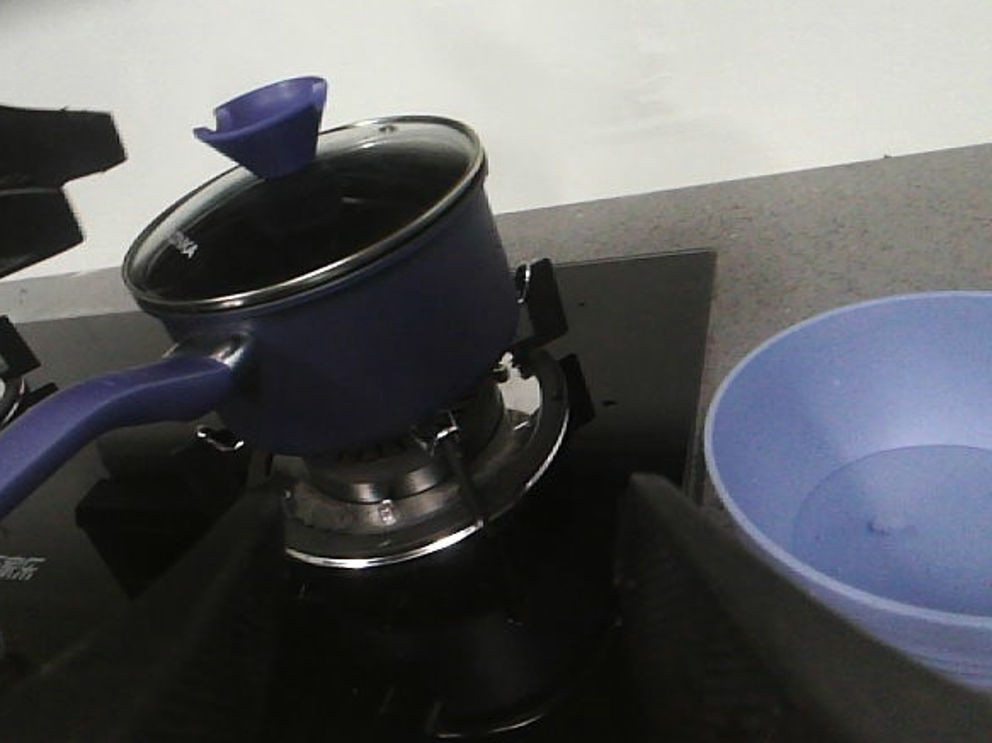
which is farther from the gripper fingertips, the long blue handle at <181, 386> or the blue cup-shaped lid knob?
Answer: the blue cup-shaped lid knob
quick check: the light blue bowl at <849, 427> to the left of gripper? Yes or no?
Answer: no
